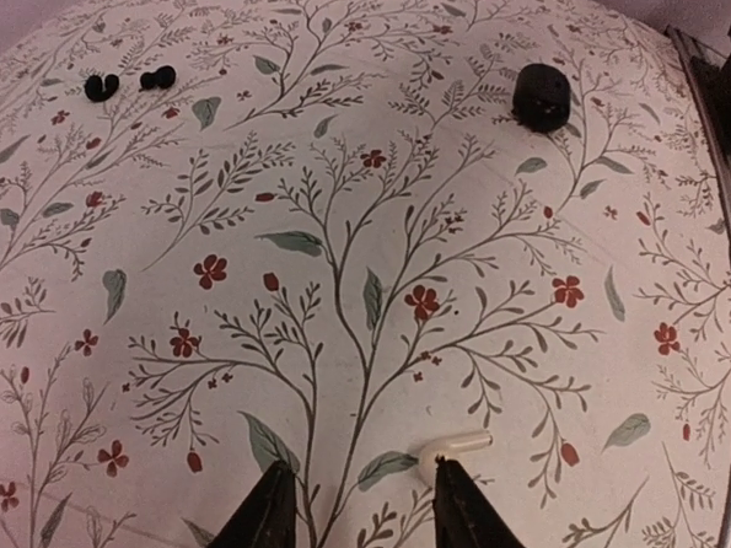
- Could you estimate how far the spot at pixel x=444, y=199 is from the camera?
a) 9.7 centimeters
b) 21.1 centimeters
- b
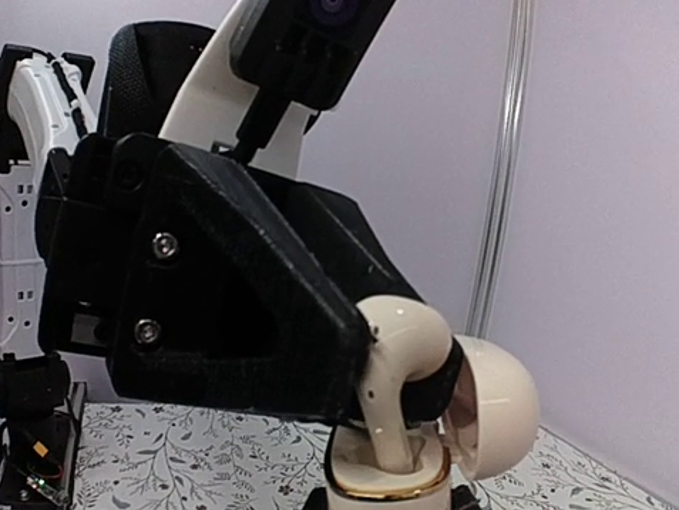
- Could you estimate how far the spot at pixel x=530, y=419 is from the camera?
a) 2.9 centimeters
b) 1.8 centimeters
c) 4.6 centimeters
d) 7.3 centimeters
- d
